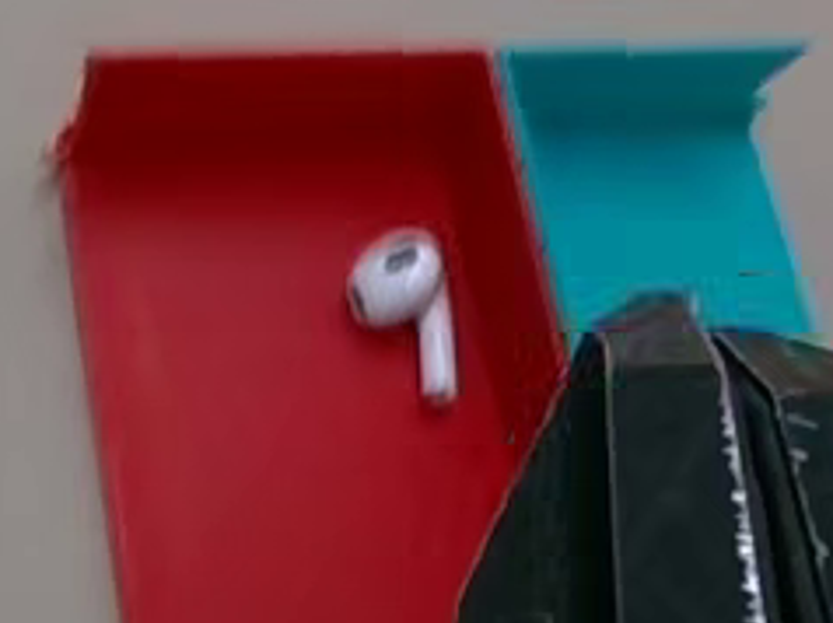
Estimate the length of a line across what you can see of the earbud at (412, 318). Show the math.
Physical size: about 1.6 cm
Endpoints: (368, 325), (451, 312)
Size in pixels = sqrt((451 - 368)^2 + (325 - 312)^2) = 84 px
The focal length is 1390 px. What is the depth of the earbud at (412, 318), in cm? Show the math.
Depth = focal length * physical size / size in pixels = 1390 * 1.6 / 84 = 26.5 cm
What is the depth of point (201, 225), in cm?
24.9
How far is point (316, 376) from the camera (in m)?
0.246
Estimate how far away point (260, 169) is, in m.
0.256
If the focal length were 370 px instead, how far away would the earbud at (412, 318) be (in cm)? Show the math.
Depth = focal length * physical size / size in pixels = 370 * 1.6 / 84 = 7.0 cm
